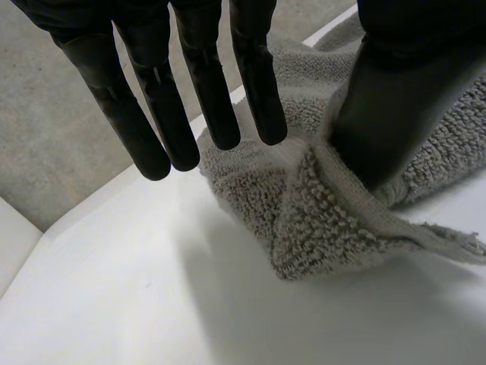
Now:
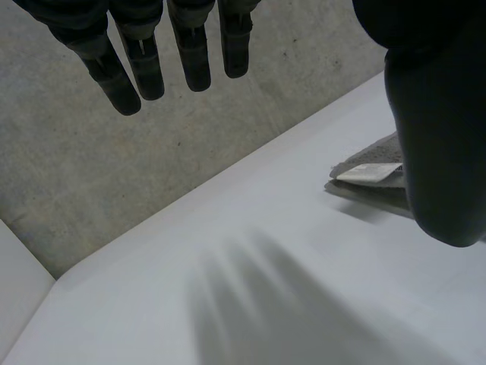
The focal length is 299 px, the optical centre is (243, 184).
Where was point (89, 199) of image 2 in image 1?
[67, 145]
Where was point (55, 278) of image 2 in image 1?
[42, 231]
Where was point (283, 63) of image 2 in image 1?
out of view
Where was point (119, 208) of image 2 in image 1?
[102, 153]
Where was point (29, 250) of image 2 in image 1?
[9, 204]
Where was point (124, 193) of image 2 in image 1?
[105, 136]
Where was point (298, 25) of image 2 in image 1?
out of view
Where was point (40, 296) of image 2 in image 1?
[28, 248]
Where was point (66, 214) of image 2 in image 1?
[44, 162]
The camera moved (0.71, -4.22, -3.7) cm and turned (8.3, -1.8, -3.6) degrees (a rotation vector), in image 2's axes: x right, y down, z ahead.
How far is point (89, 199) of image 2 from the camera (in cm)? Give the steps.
Same point in image 1: (67, 145)
Lens distortion: small
Without the rotation = (67, 145) rotated by (-8.3, 1.8, 3.6) degrees = (83, 178)
Disparity in y = 178 - 199 = -21 px
Pixels from centre = 178 - 184 = -6 px
Depth = (focal length · move down - pixels from centre · move ahead) / disparity = (299 · (-4.22) - (-6) · (-3.7)) / (-21) = (-1261.78 - 22.2) / (-21) = -1283.98 / (-21) = 61.1 cm
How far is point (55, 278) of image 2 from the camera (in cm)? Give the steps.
Same point in image 1: (42, 231)
Lens distortion: small
Without the rotation = (42, 231) rotated by (-8.3, 1.8, 3.6) degrees = (46, 262)
Disparity in y = 262 - 278 = -16 px
Pixels from centre = 262 - 184 = 78 px
Depth = (focal length · move down - pixels from centre · move ahead) / disparity = (299 · (-4.22) - 78 · (-3.7)) / (-16) = (-1261.78 - (-288.6)) / (-16) = -973.18 / (-16) = 60.8 cm
